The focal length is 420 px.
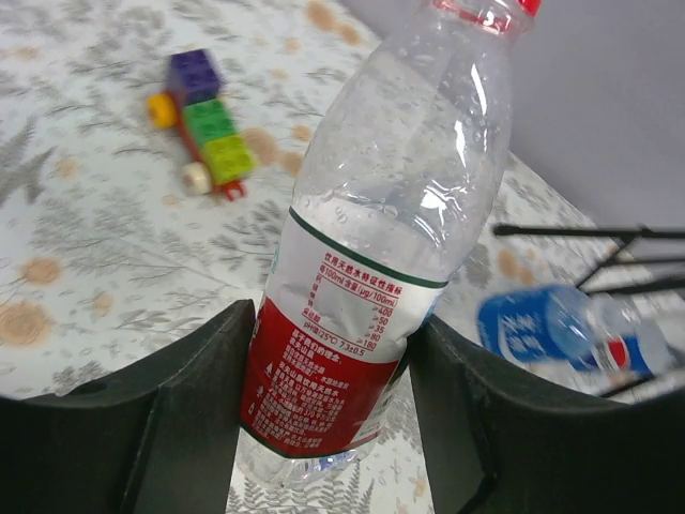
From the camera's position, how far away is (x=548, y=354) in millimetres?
322

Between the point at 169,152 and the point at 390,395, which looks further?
the point at 169,152

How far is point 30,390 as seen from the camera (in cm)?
27.8

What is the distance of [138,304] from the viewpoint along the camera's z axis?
0.324 meters

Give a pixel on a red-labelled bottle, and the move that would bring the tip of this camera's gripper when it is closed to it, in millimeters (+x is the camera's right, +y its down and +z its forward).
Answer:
(396, 193), offset (17, -35, -46)

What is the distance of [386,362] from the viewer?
0.120 meters

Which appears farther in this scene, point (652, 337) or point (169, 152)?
point (652, 337)

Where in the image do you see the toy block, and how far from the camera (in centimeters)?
(204, 140), 33.1 centimeters

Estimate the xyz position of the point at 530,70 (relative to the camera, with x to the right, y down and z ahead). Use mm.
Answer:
(246, -239, 522)

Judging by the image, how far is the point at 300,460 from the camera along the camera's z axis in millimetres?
133

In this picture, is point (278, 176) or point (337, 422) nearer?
point (337, 422)

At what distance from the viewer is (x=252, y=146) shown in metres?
0.406

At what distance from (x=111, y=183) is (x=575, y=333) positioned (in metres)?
0.378

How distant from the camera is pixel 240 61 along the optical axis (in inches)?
16.57

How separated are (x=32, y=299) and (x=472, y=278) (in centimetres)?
44.5

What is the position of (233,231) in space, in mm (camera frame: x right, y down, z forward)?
(-90, -26, 377)

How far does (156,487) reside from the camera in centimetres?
7.0

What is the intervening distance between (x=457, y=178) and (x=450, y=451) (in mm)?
63

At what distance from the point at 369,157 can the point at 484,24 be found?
0.043 metres
